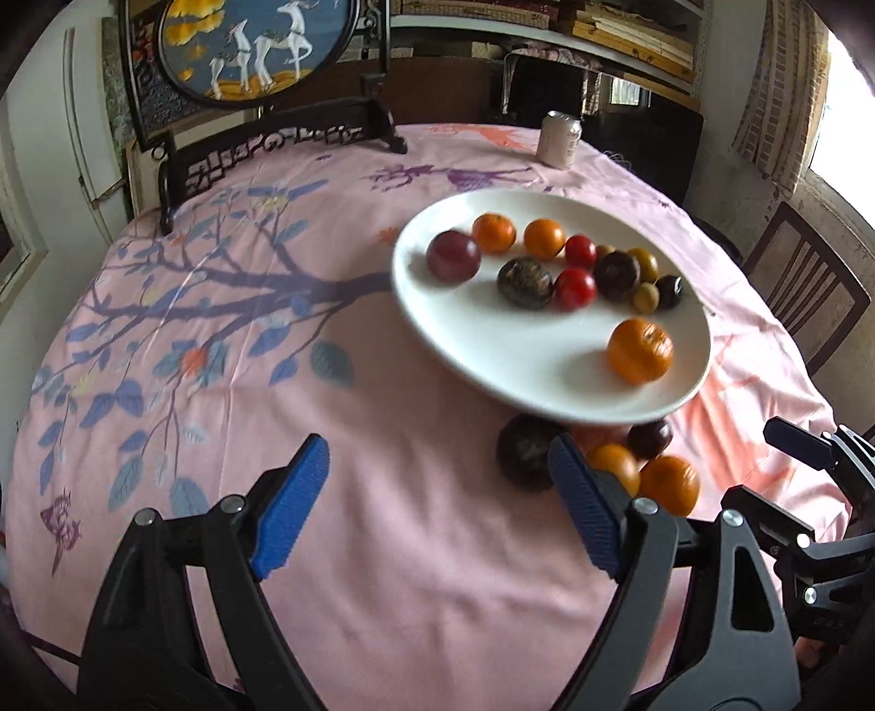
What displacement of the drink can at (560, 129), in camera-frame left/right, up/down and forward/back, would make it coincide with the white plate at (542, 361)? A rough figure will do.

Left: 5 inches, then down: 14 inches, then back: 8 inches

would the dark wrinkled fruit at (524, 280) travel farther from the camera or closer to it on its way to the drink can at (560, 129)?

Farther

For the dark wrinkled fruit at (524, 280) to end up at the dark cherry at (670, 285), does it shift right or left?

Right

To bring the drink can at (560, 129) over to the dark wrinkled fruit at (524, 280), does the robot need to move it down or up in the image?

Down

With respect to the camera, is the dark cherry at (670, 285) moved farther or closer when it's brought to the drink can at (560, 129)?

Farther

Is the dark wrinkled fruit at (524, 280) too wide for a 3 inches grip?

No

